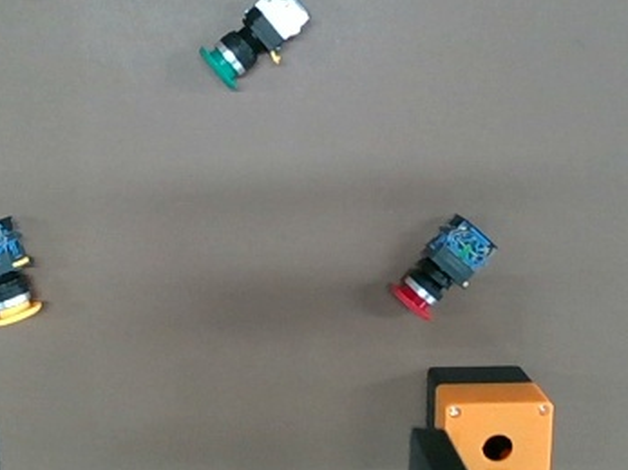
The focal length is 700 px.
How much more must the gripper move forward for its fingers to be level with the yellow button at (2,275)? 368 mm
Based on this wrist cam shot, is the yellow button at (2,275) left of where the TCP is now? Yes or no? Yes
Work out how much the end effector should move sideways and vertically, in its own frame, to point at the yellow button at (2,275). 179 mm left, 51 mm down
